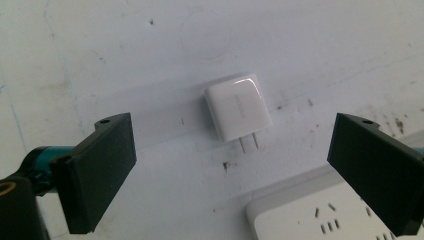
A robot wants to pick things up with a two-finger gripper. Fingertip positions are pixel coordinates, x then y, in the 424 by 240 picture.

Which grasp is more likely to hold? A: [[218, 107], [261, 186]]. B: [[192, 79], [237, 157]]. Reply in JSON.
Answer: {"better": "B", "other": "finger_hits_object"}

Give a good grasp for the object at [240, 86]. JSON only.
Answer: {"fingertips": [[198, 122], [268, 98]]}

